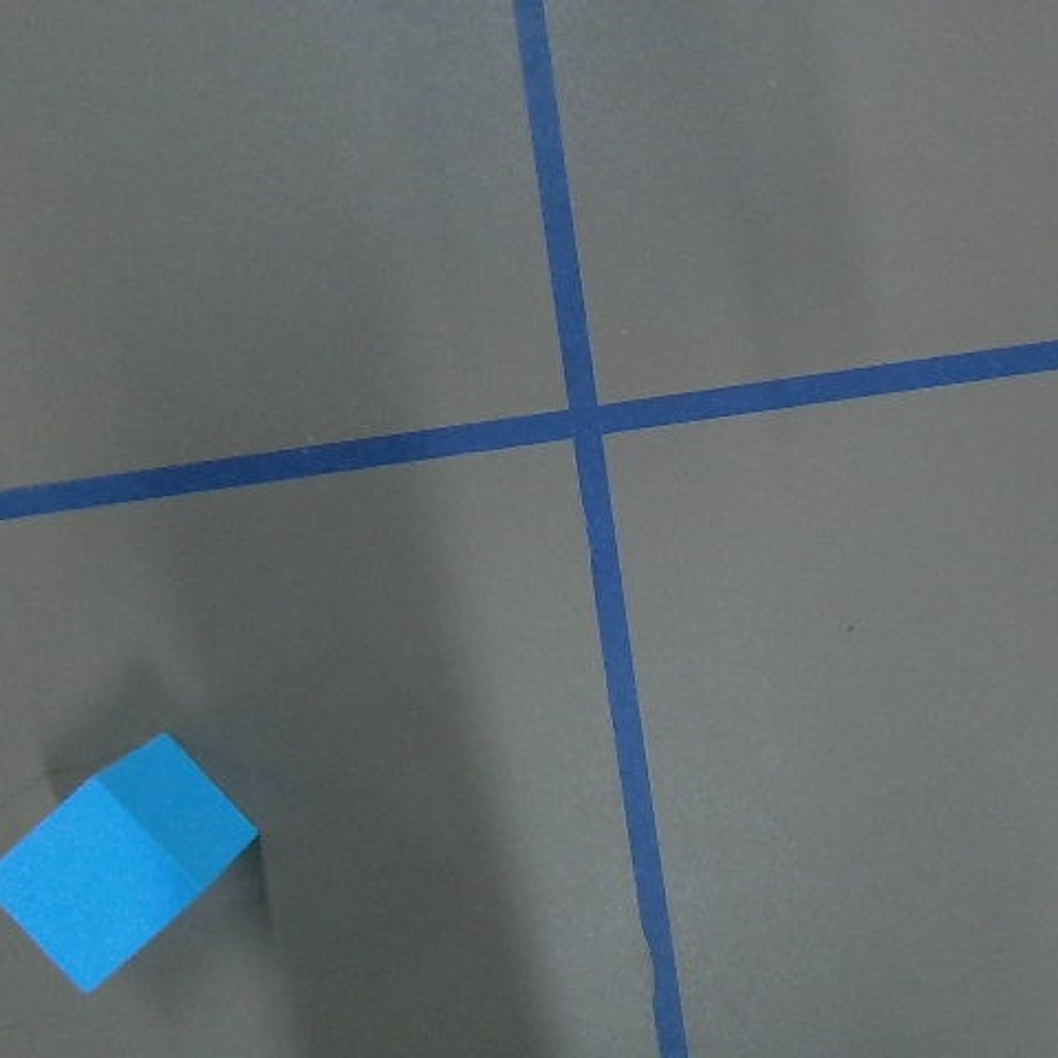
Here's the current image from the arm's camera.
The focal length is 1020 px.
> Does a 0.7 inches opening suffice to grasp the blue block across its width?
no
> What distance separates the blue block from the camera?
11.9 inches
